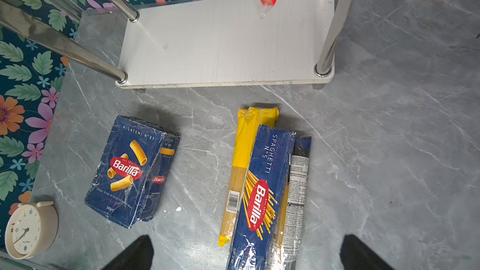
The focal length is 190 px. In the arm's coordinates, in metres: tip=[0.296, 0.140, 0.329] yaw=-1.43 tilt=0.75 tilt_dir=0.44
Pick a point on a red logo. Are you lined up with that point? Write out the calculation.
Red logo: pixel (260, 191)
Going straight down, the gripper lands at: (283, 200)
Offset right in the image: about -0.036 m
Offset up in the image: about 0.016 m
Image right, in the arm's axes = (cos(yaw), sin(yaw)) = (cos(-1.43), sin(-1.43)) = (0.140, -0.990)
Image up, in the arm's axes = (-sin(yaw), cos(yaw)) = (0.990, 0.140)
Move = offset right * image right + offset up * image up = -0.036 * (0.140, -0.990) + 0.016 * (0.990, 0.140) = (0.011, 0.038) m
New position = tip + move = (0.296, 0.140) + (0.011, 0.038) = (0.307, 0.178) m
Length of the move = sqrt(0.011^2 + 0.038^2) = 0.040 m
Lined up (within 0.02 m)? 0.040 >= 0.02, so no
